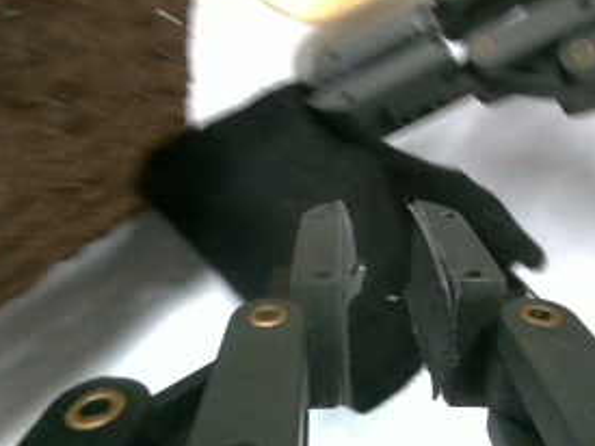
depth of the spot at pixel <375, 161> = 121 mm
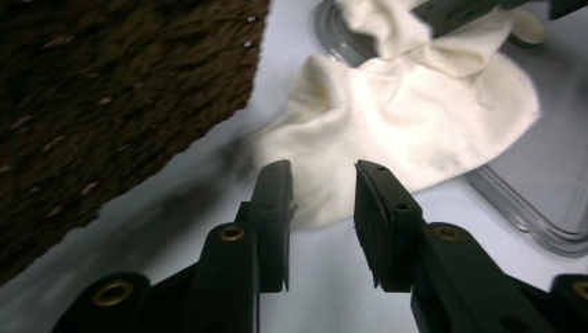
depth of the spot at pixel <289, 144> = 124 mm
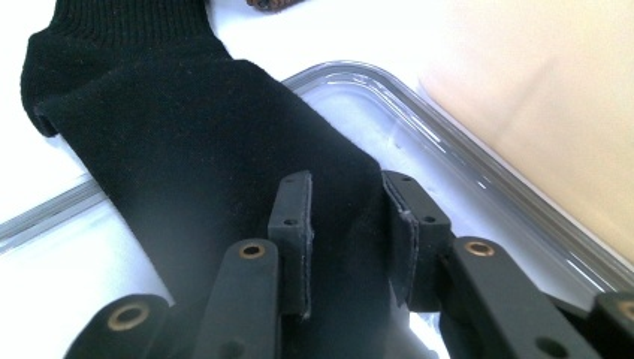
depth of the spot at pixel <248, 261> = 62 mm
